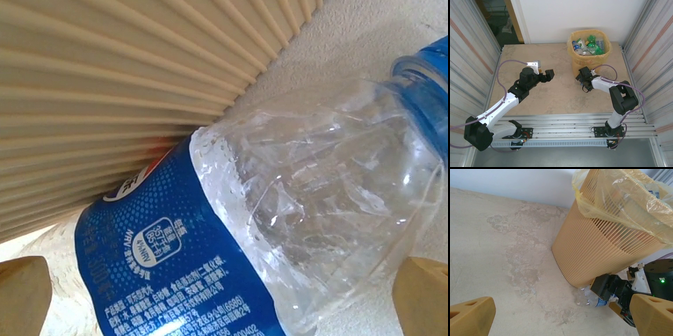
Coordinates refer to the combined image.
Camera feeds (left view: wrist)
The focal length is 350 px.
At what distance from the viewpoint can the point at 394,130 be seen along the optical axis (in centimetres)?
8.3

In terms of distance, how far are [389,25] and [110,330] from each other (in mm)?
114

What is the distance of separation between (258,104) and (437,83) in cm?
5.5

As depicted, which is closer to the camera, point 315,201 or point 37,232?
point 315,201

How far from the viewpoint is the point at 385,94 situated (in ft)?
0.279

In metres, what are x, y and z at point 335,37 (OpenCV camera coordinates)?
(0.035, -0.041, 0.108)

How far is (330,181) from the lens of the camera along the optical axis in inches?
3.38

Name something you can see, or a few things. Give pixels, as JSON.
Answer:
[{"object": "bin", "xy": [117, 55]}]

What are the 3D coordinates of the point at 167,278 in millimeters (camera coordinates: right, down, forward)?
(-13, 25, 81)

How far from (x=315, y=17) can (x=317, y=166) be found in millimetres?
53

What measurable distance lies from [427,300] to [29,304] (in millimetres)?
95

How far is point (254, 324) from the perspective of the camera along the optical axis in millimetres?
79

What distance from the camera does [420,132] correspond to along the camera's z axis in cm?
8.0

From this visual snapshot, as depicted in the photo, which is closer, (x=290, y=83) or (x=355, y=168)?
(x=355, y=168)

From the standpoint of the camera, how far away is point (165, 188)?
8.4 centimetres

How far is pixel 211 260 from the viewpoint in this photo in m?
0.078

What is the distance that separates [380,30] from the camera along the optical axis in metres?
0.103

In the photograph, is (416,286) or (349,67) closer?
(416,286)
